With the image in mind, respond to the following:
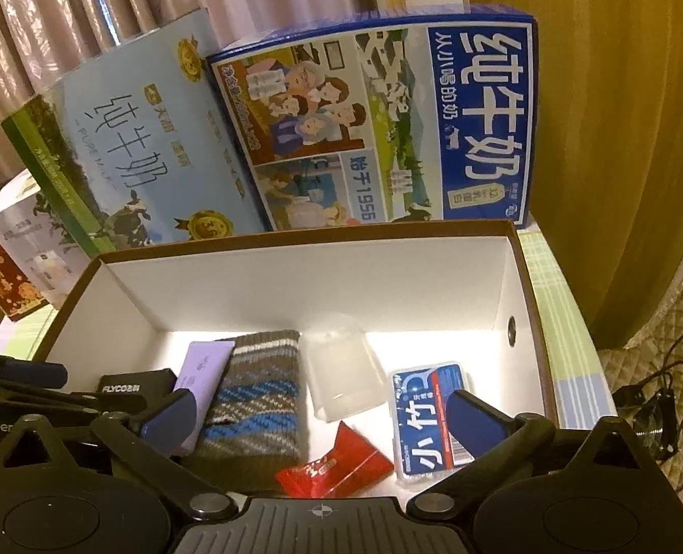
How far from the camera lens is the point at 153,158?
11.84 inches

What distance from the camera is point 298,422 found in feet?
0.892

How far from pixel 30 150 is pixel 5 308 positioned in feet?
1.053

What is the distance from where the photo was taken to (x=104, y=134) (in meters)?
0.274

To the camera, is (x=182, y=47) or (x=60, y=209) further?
(x=60, y=209)

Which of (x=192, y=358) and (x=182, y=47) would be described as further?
(x=192, y=358)

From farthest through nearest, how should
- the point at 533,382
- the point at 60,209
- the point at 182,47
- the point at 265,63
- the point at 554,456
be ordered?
the point at 60,209 → the point at 265,63 → the point at 182,47 → the point at 533,382 → the point at 554,456

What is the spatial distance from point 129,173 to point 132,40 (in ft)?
0.423

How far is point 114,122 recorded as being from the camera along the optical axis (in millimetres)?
268

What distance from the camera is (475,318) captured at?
11.53 inches

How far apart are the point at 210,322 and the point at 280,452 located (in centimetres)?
15.2

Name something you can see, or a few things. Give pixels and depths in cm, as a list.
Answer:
- floss case [430,422]: 23.2 cm
- red packet [337,468]: 22.9 cm

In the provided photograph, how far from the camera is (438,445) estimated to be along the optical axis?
0.722ft

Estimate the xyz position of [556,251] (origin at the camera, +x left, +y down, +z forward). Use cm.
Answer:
(-34.2, -4.5, 54.2)

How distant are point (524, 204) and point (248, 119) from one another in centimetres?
28.5

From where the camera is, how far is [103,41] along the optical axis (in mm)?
897

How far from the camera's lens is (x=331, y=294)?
0.966 feet

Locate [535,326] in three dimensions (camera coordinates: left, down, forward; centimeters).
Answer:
(-10.0, 2.4, 17.8)
